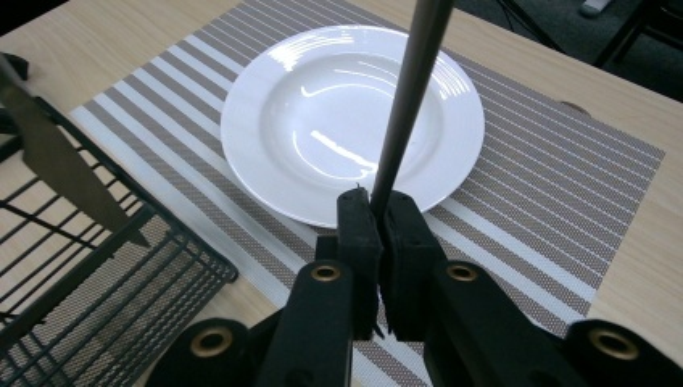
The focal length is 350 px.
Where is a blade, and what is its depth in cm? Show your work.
Pixel: (53, 158)
Edge pixels: (30, 165), (65, 138)
Apparent span = √((65 - 30)² + (165 - 138)²) = 44 px
Real span ≈ 2.0 cm
Distance = focal length × real span / apparent span = 350 × 2.0 / 44 = 15.9 cm
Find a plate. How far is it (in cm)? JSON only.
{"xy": [306, 108], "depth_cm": 32.2}
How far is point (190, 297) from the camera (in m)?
0.230
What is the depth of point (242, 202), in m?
0.286
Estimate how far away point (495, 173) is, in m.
0.291
